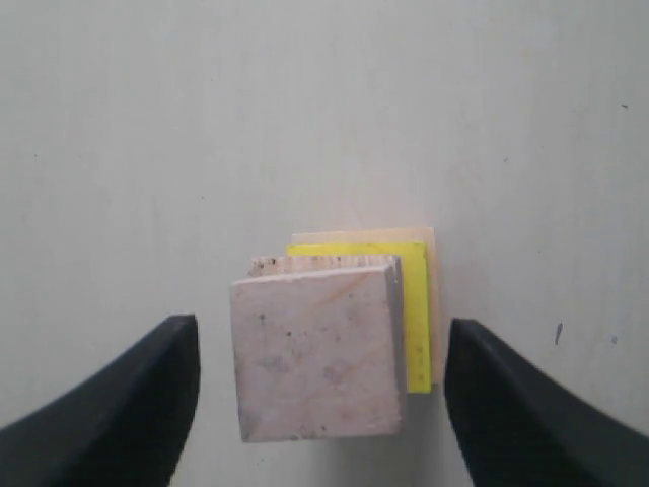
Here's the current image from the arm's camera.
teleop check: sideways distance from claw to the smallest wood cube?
left: 2 millimeters
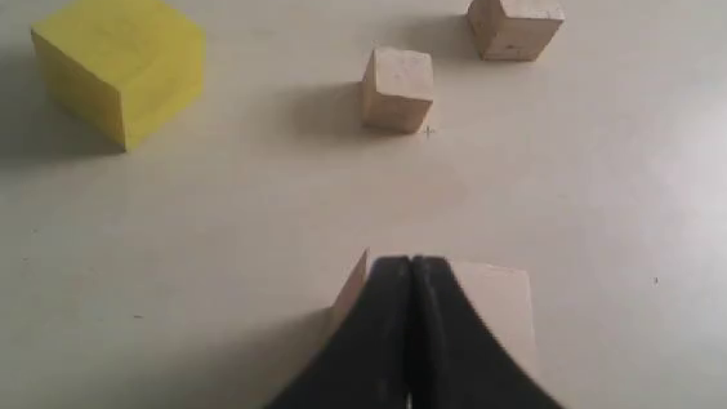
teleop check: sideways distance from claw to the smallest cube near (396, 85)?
left: 10 millimeters
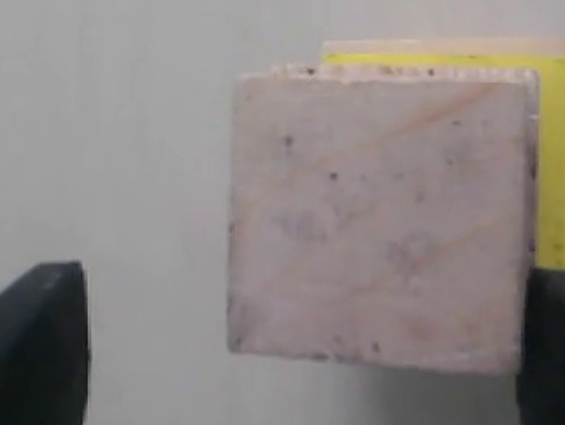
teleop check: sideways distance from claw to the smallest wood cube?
right: 9 millimeters
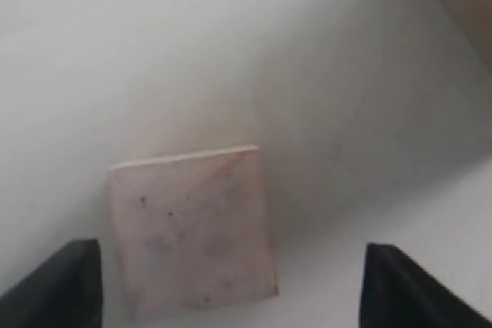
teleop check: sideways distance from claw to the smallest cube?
left: 12 millimeters
